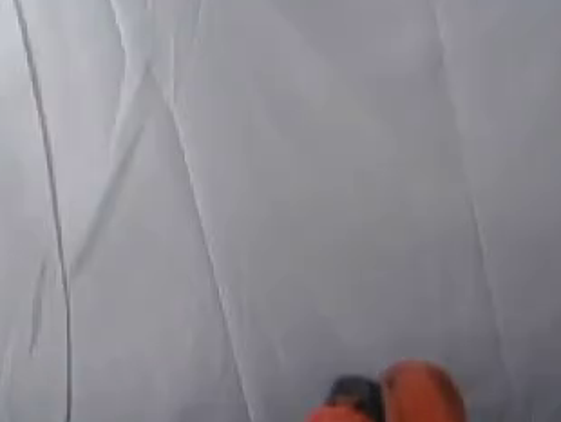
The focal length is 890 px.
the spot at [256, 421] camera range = 0.858 m
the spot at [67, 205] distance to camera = 0.866 m
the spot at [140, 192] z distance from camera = 0.845 m
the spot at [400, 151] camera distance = 0.776 m
